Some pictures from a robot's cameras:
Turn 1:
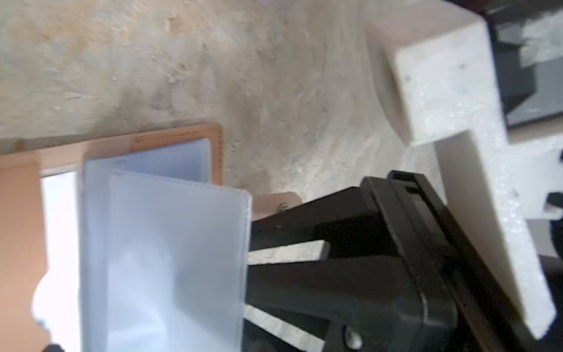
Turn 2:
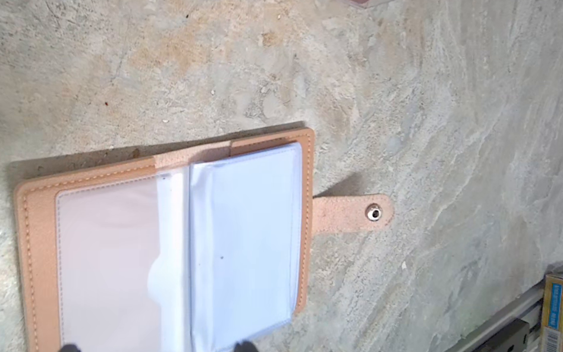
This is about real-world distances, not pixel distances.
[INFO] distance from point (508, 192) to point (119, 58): 0.424 m
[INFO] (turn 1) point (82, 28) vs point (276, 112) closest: Point (82, 28)
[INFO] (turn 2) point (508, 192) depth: 0.471 m
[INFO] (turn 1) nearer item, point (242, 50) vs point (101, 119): Point (101, 119)
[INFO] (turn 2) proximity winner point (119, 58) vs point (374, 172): Point (119, 58)
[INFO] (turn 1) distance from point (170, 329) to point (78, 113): 0.082 m
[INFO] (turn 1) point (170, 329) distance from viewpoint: 0.142 m
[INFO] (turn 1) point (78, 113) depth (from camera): 0.138 m
